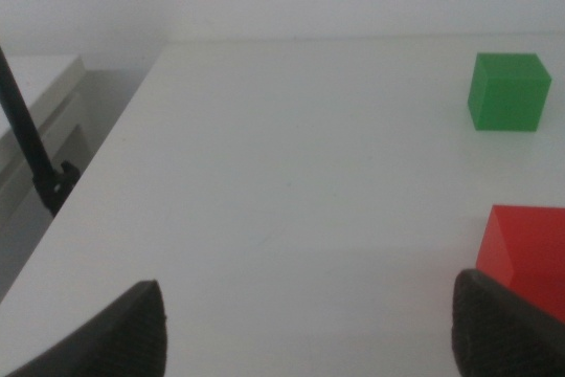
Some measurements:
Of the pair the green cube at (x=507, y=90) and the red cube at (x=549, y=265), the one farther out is the green cube.
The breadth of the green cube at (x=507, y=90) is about 0.062 m.
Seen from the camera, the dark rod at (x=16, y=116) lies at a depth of 0.363 m.
